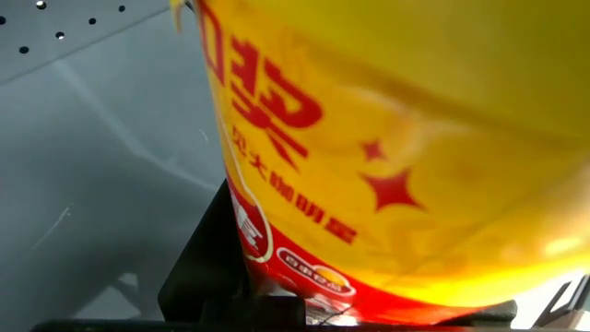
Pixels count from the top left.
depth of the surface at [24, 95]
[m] 0.200
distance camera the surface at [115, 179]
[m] 0.199
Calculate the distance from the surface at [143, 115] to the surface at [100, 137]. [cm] 3.2
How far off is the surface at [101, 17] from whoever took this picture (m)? 0.236
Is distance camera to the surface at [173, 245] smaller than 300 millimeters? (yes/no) yes
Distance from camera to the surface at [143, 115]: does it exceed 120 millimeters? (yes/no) yes
